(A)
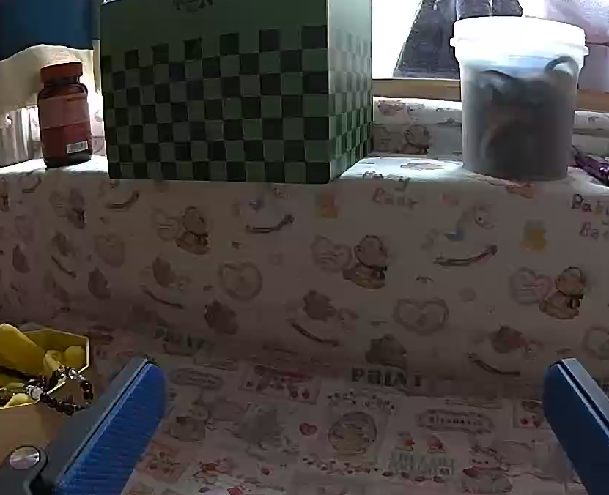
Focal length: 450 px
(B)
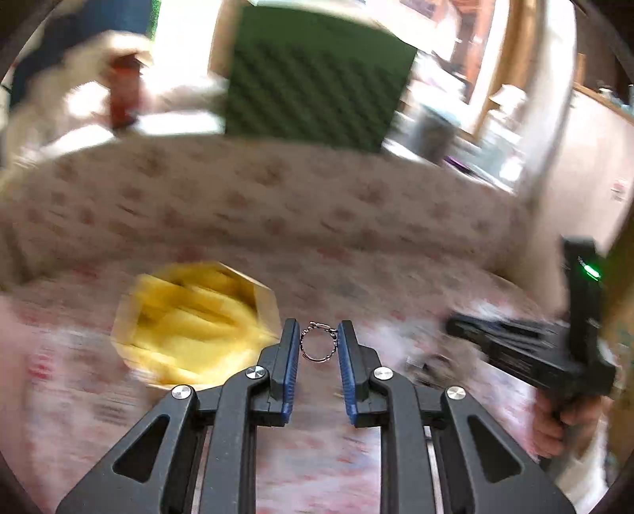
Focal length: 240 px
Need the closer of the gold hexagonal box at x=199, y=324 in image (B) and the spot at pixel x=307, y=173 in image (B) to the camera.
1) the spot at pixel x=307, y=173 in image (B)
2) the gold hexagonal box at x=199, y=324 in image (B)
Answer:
2) the gold hexagonal box at x=199, y=324 in image (B)
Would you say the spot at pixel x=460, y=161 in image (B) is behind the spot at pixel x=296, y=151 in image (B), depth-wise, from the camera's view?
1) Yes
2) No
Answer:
1) Yes
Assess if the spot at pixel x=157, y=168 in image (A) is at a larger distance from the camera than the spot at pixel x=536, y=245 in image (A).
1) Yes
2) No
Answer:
1) Yes
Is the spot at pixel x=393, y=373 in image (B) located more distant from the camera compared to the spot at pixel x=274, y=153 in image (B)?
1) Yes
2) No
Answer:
2) No
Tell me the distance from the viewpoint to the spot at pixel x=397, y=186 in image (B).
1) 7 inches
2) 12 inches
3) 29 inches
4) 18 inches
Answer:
2) 12 inches
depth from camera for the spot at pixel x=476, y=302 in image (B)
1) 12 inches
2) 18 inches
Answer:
1) 12 inches
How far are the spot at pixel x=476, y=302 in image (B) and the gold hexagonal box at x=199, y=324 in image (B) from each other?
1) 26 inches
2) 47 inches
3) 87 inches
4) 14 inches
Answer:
4) 14 inches
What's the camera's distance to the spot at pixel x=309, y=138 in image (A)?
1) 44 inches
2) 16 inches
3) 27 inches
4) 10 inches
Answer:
4) 10 inches
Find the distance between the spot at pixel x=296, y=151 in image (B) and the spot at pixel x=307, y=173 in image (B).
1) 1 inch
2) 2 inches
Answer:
1) 1 inch
